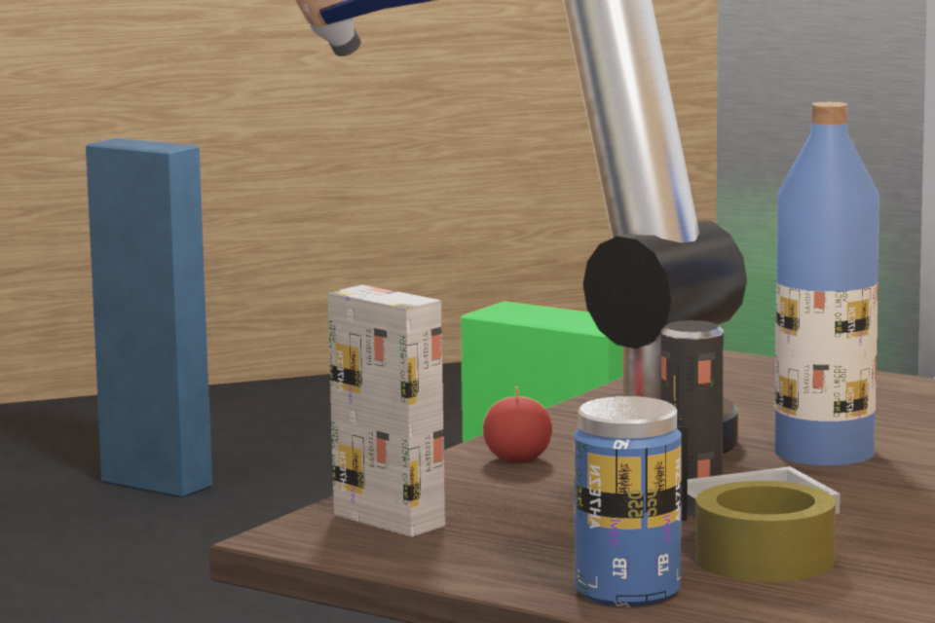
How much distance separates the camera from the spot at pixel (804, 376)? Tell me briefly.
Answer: 222cm, roughly.
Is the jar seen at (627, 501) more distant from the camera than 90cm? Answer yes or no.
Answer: yes
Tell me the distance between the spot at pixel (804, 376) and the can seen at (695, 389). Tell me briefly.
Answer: approx 12cm
